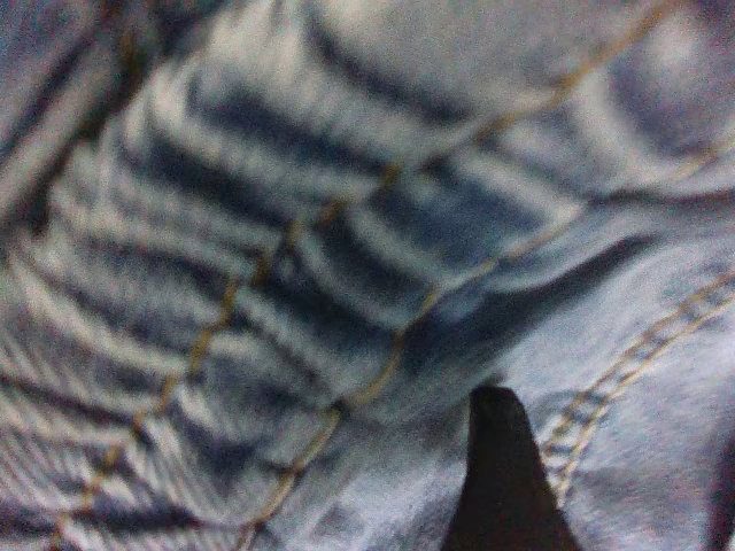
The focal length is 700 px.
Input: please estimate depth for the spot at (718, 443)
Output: 13 centimeters.
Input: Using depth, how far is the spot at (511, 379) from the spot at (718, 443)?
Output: 4 centimeters.
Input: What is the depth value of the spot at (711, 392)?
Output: 13 centimeters.
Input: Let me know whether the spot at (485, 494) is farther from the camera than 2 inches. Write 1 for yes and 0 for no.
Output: 1
